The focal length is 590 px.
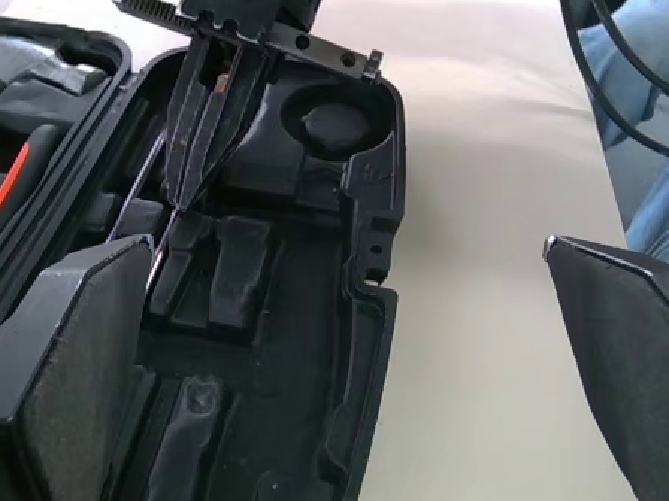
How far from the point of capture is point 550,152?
0.327 meters

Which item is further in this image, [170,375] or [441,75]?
[441,75]

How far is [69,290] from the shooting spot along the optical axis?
7.2cm

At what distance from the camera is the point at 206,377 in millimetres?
210

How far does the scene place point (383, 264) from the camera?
23.5 cm

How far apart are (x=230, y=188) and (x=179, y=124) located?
0.041 meters

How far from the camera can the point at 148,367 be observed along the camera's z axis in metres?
0.218

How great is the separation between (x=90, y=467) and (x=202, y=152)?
0.183m

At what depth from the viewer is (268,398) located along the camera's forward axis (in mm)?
220

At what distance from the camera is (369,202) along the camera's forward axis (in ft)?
0.854

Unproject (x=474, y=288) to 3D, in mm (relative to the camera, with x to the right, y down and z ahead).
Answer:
(62, 17, 266)

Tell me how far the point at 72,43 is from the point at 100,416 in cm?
30.5

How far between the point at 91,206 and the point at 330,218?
0.347 ft

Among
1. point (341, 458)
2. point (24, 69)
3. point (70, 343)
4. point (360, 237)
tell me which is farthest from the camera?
point (24, 69)

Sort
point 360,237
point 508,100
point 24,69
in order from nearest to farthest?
point 360,237
point 24,69
point 508,100

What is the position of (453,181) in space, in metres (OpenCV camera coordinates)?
(0.061, -0.036, 0.308)

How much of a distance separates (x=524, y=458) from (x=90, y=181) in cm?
21.0

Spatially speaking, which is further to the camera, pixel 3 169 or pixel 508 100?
pixel 508 100

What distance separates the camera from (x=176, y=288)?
0.232 m

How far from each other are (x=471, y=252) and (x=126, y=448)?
0.557ft

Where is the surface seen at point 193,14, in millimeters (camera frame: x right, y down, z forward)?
(-52, -87, 210)

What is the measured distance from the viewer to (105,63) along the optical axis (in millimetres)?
321

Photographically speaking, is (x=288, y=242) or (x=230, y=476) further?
(x=288, y=242)
